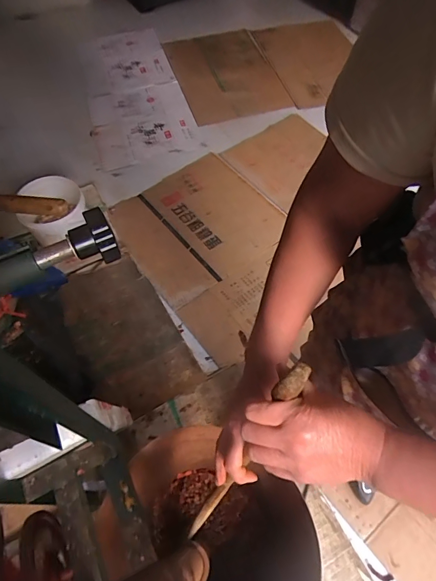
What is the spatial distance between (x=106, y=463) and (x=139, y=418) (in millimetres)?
484

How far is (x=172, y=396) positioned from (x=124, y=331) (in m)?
0.29

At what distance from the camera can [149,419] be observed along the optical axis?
118.2 cm

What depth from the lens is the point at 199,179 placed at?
5.533 ft

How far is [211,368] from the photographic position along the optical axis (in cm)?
128.2

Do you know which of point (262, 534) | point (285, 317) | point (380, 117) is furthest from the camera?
point (262, 534)

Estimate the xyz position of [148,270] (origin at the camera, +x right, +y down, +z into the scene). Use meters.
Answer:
(-0.266, -0.077, 1.475)

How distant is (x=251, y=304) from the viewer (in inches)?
53.98

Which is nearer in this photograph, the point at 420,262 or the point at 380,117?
the point at 380,117

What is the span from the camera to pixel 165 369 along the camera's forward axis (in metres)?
1.28

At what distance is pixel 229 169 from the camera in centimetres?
174.4

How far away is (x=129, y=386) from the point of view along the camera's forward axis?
4.058 ft

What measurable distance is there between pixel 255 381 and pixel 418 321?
0.621 ft

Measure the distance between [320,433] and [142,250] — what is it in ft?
4.18

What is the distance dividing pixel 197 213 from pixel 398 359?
1310mm

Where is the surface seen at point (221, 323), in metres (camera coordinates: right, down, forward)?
(0.012, 0.116, 1.357)

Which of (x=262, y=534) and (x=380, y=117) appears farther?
(x=262, y=534)

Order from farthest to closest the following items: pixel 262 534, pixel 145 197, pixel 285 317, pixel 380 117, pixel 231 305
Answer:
pixel 145 197, pixel 231 305, pixel 262 534, pixel 285 317, pixel 380 117

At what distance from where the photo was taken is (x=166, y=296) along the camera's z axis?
1435 millimetres

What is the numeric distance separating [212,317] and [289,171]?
780mm

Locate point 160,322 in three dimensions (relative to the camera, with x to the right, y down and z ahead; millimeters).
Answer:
(-205, 116, 1374)

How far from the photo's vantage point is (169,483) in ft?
3.08

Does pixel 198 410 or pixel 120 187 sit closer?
pixel 198 410
